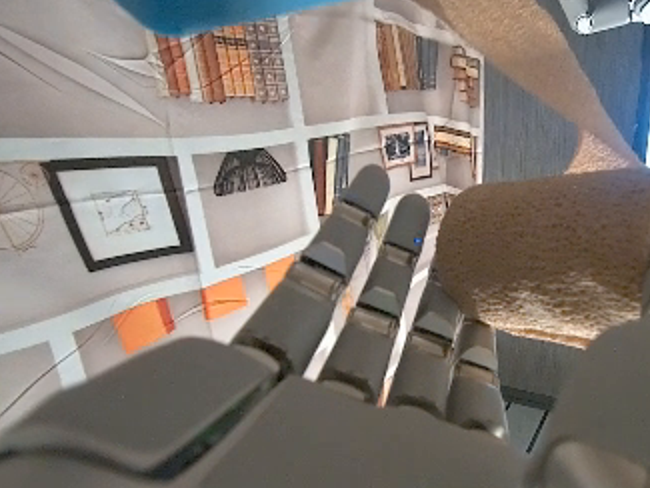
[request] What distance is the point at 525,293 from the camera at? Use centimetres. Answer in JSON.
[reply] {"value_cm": 10.8}
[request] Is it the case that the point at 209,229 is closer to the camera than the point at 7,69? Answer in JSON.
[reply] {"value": false}
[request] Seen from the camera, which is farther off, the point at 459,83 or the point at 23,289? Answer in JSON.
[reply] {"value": "point at 459,83"}
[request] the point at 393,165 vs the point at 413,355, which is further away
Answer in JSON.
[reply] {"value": "point at 393,165"}
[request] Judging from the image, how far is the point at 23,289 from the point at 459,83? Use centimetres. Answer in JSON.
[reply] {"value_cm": 82.3}
